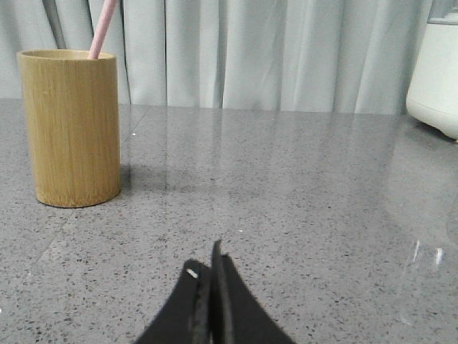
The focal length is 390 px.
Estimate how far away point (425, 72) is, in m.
0.63
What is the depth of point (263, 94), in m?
0.76
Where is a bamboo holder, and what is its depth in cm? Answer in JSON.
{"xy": [71, 128], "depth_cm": 32.9}
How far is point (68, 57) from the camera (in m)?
0.38
